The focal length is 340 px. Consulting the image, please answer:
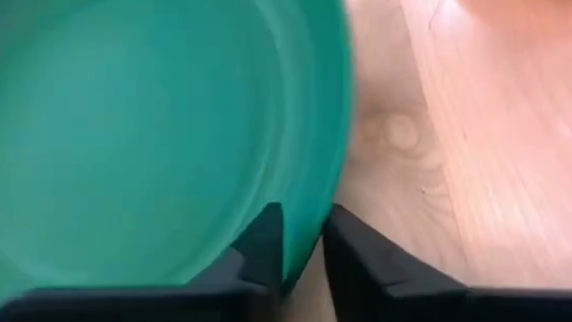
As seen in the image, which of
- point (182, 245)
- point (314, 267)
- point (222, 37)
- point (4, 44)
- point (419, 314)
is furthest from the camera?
point (4, 44)

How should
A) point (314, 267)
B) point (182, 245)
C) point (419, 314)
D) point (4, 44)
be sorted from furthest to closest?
point (4, 44), point (182, 245), point (314, 267), point (419, 314)

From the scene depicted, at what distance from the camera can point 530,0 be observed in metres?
0.104

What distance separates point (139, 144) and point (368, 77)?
91 mm

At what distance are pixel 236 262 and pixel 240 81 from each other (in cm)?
8.2

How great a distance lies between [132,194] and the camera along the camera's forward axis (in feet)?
0.422

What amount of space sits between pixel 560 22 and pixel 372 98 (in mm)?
53

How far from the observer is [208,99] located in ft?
0.435

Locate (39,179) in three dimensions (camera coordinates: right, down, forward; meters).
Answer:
(-0.105, 0.008, 0.139)

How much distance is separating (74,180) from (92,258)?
0.112 ft

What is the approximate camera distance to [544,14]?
0.101 m

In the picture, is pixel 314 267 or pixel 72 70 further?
pixel 72 70

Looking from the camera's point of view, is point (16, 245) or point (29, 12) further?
point (29, 12)

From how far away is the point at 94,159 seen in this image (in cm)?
13.7

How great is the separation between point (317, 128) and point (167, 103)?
65 millimetres

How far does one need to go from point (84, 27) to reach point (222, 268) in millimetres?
151

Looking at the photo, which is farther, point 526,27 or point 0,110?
point 0,110

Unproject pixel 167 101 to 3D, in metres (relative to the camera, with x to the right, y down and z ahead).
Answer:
(-0.048, -0.024, 0.137)

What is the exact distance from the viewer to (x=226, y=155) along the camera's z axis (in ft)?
0.405

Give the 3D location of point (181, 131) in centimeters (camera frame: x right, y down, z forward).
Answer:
(-4.1, -1.2, 13.2)

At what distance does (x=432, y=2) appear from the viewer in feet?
0.387

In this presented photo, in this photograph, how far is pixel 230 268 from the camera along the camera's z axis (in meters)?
0.064

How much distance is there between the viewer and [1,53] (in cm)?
16.1
